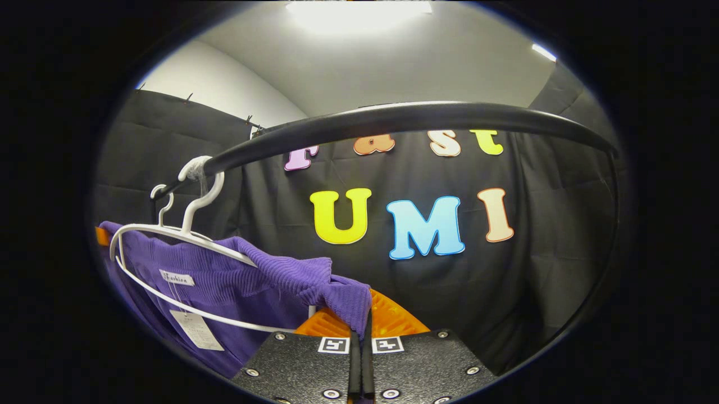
extra camera distance the spot at pixel (411, 269) compared to the purple garment located at (224, 281): 0.63 m
the spot at pixel (300, 76) or the spot at pixel (231, 292) nearer camera: the spot at pixel (231, 292)
Euclidean the purple garment located at (224, 281)–the spot at pixel (405, 93): 3.02 m
depth of the spot at pixel (479, 146): 0.82 m
deeper of the spot at pixel (405, 93) and the spot at pixel (292, 169): the spot at pixel (405, 93)
